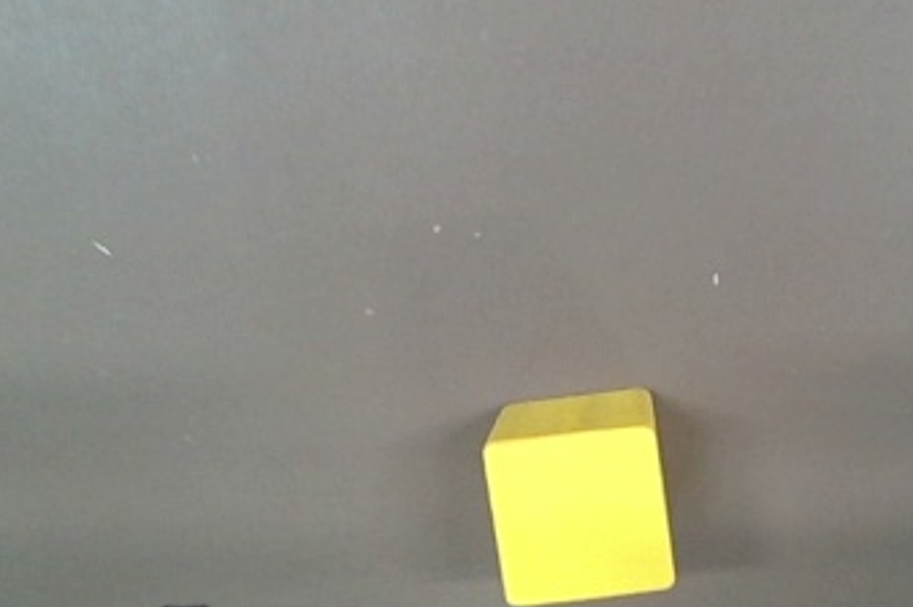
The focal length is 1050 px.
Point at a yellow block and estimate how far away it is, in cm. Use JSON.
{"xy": [572, 464], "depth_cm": 29.5}
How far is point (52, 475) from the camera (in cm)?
34.9
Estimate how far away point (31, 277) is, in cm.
34.2
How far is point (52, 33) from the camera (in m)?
0.33
